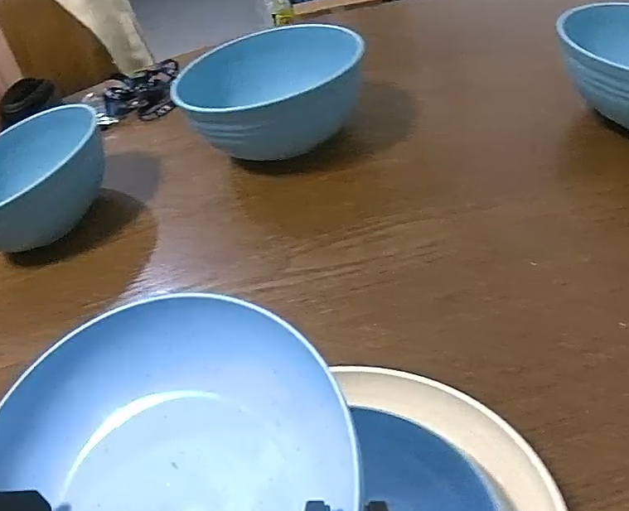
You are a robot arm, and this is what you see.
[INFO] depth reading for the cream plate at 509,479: 24cm.
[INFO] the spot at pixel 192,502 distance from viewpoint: 17cm.
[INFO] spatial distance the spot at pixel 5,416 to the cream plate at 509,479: 20cm.
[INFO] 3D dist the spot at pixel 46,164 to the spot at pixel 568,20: 46cm.
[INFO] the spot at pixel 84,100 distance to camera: 69cm.
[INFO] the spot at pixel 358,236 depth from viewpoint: 40cm.
